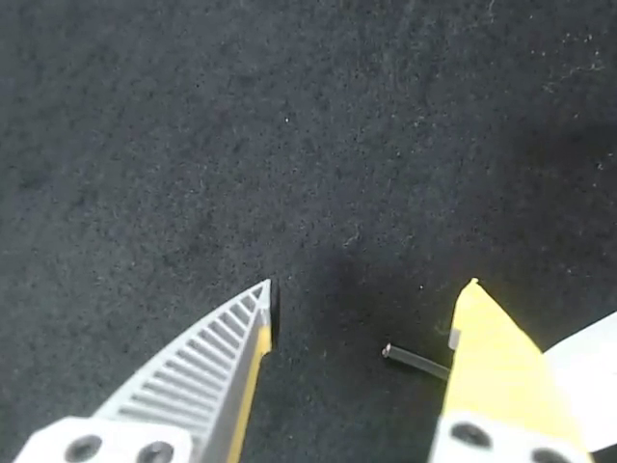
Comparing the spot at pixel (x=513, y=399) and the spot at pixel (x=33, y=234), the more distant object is the spot at pixel (x=33, y=234).
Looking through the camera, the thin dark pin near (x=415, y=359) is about 153 mm away.
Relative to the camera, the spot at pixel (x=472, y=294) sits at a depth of 109 mm.
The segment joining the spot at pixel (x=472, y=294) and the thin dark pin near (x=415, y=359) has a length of 53 mm.
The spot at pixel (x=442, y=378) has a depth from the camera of 153 mm.
